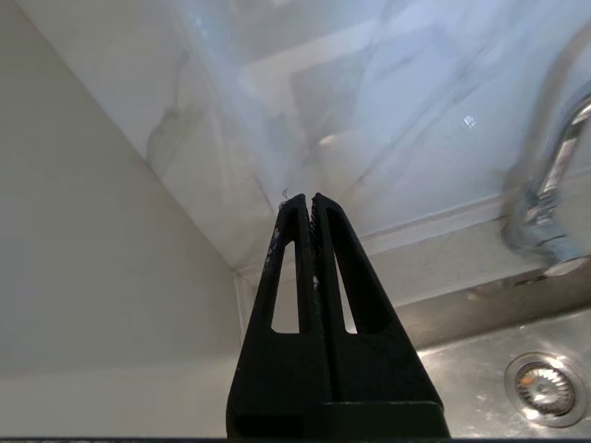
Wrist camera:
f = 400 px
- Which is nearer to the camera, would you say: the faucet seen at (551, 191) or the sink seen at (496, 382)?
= faucet
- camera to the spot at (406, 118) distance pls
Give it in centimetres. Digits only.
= 40.4
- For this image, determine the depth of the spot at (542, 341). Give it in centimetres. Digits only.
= 70.7
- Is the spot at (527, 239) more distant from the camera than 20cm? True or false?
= True
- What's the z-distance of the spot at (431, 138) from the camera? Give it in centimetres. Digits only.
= 43.7
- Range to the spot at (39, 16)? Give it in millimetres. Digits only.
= 256
